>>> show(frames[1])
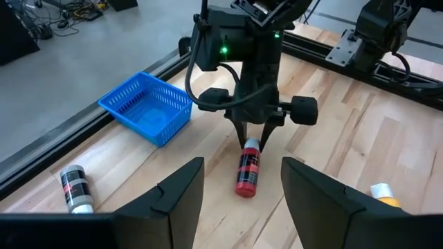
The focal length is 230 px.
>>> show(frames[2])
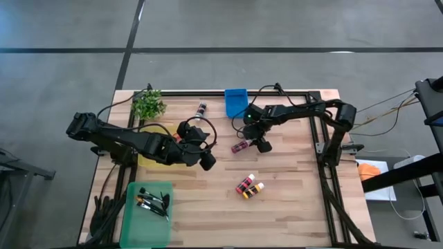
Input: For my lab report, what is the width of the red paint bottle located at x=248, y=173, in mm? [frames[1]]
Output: To grasp the red paint bottle located at x=248, y=173, the gripper must open about 32 mm.
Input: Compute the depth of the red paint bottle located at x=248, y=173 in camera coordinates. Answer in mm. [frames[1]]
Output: The red paint bottle located at x=248, y=173 has a depth from the camera of 350 mm.
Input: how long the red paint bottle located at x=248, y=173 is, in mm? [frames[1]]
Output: At full length, the red paint bottle located at x=248, y=173 measures close to 100 mm.
